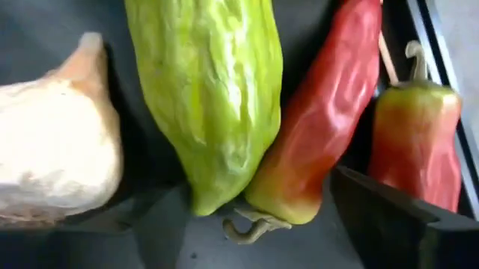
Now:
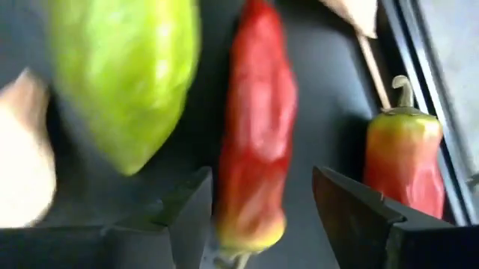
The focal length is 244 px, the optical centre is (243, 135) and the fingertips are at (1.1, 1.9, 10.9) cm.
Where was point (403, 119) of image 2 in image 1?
[416, 94]
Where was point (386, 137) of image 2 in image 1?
[397, 115]
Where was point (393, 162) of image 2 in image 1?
[405, 143]
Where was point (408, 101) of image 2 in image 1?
[422, 73]
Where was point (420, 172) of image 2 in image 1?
[435, 154]
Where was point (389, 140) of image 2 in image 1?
[401, 119]
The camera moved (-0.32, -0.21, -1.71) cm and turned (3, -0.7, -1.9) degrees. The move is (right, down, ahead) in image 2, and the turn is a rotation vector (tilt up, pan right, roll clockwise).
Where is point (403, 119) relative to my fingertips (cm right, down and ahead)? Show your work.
Match in image 1: (416, 94)
Lens distortion: small
Without the rotation = (416, 94) rotated by (-3, 0.7, 1.9) degrees = (420, 113)
Shift in x = 420 − 403 = 17 px
Pixels from centre = 420 − 243 = 177 px
Depth = (focal length × move right − pixels from centre × move ahead) ÷ shift = (244 × (-0.32) − 177 × (-1.71)) ÷ 17 = (-78.08 − (-302.67)) ÷ 17 = 224.59 ÷ 17 = 13.2 cm
Right of the camera = (x − centre x) × depth ÷ focal length = (403 − 243) × 13.2 ÷ 244 = 8.7 cm
Down from the camera = (y − centre y) × depth ÷ focal length = (119 − 135) × 13.2 ÷ 244 = -0.9 cm
From the fingertips = (right, down, depth) − fingertips = (8.7, -0.9, 13.2) − (1.1, 1.9, 10.9) = (7.6, -2.8, 2.3) cm
Would the fingertips close on that exact spot? no
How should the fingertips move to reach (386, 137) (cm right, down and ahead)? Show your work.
Match in image 1: (397, 115)
Lens distortion: small
Without the rotation = (397, 115) rotated by (-3, 0.7, 1.9) degrees = (401, 133)
Shift in x = 401 − 386 = 15 px
Pixels from centre = 401 − 243 = 158 px
Depth = (focal length × move right − pixels from centre × move ahead) ÷ shift = (244 × (-0.32) − 158 × (-1.71)) ÷ 15 = (-78.08 − (-270.18)) ÷ 15 = 192.1 ÷ 15 = 12.8 cm
Right of the camera = (x − centre x) × depth ÷ focal length = (386 − 243) × 12.8 ÷ 244 = 7.5 cm
Down from the camera = (y − centre y) × depth ÷ focal length = (137 − 135) × 12.8 ÷ 244 = 0.1 cm
From the fingertips = (right, down, depth) − fingertips = (7.5, 0.1, 12.8) − (1.1, 1.9, 10.9) = (6.4, -1.8, 1.9) cm
Would the fingertips close on that exact spot? no
